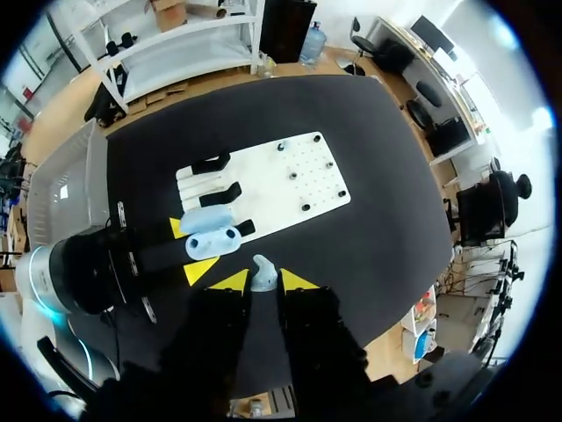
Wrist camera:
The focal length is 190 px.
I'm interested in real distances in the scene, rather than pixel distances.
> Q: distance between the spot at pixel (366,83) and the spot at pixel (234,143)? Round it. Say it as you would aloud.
Forty-eight centimetres.
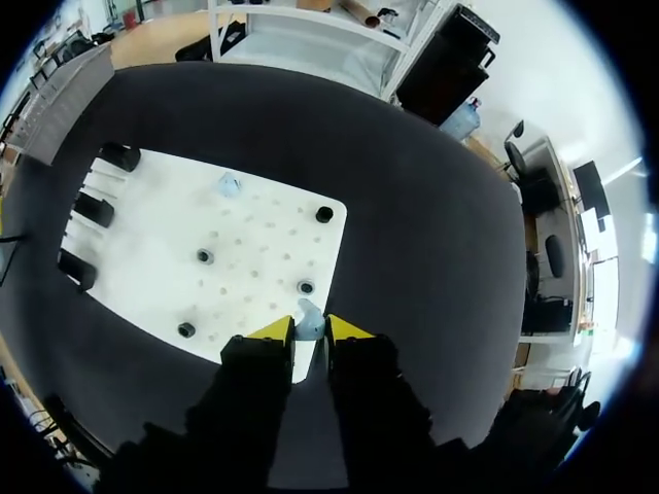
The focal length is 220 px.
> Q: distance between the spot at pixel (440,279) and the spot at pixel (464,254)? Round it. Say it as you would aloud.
Six centimetres.
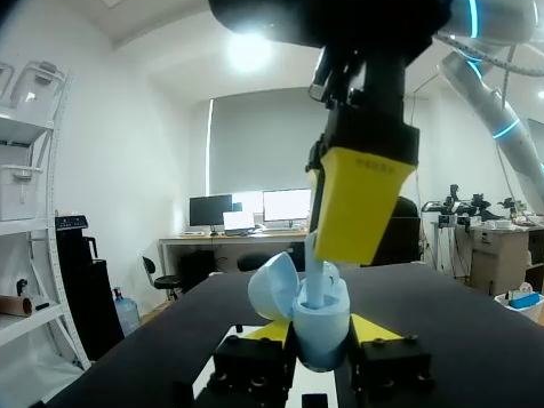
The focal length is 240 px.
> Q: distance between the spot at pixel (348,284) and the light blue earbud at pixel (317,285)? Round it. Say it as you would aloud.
Fifty centimetres.
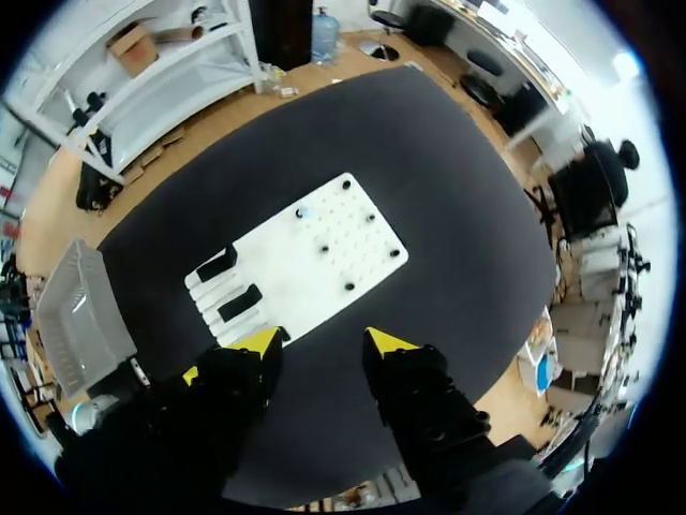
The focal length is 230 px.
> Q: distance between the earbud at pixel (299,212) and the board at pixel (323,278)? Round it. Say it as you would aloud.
Nine centimetres.
